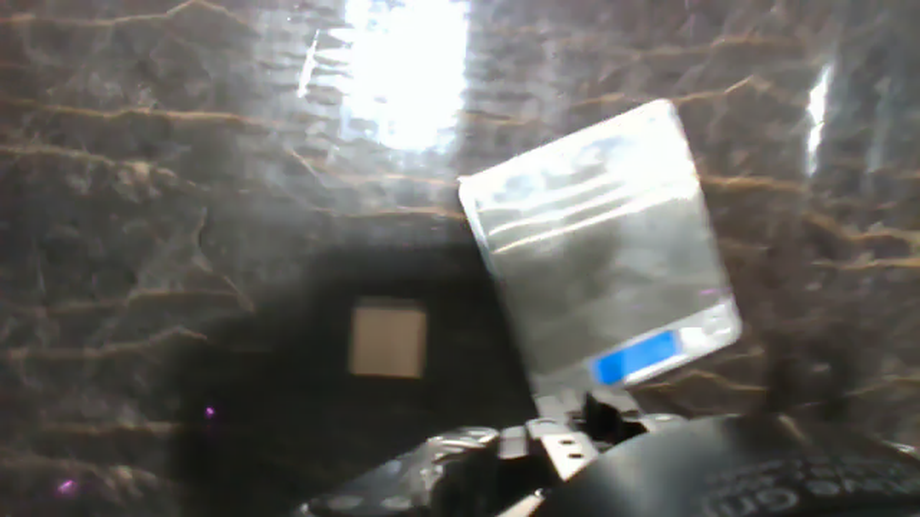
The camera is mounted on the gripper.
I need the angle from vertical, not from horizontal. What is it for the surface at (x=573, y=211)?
about 88 degrees
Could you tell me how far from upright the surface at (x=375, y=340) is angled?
about 90 degrees
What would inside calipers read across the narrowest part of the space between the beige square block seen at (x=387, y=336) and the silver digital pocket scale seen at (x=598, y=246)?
about 43 mm
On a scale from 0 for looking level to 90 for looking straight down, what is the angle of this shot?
about 82 degrees
